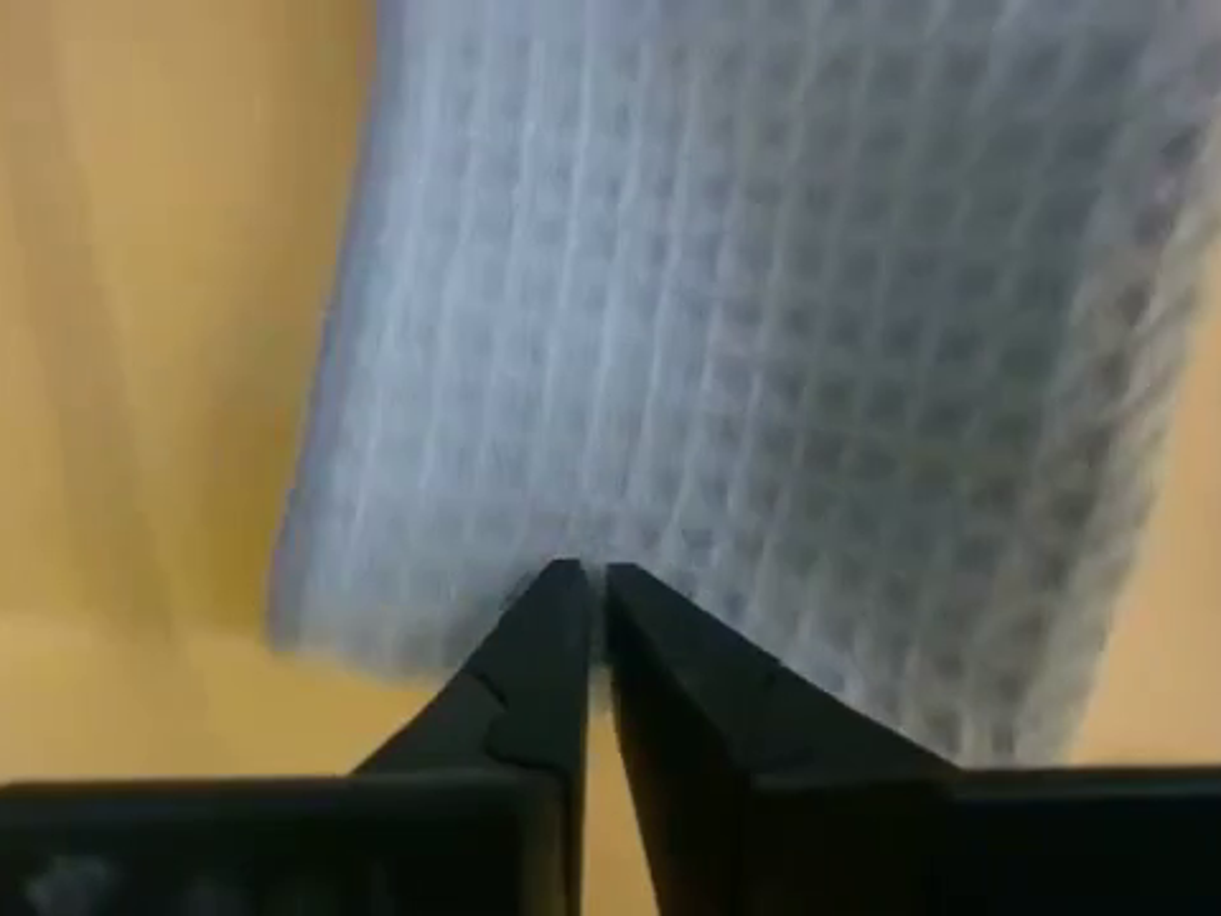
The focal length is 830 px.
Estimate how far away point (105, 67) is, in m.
0.124
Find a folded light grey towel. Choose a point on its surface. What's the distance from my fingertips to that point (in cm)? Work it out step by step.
Where the fingertips would meet: pixel (619, 598), depth ≈ 10.9 cm
Folded light grey towel: pixel (794, 332), depth ≈ 11.7 cm
Ahead = object depth − fingertip depth = 11.7 − 10.9 = 0.8 cm
Right of the fingertips ≈ 2.6 cm
Down from the fingertips ≈ -3.6 cm
Total distance = √(ahead² + right² + down²) = √(0.8² + 2.6² + (-3.6)²) = 4.5 cm
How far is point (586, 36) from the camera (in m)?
0.114
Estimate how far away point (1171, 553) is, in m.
0.137
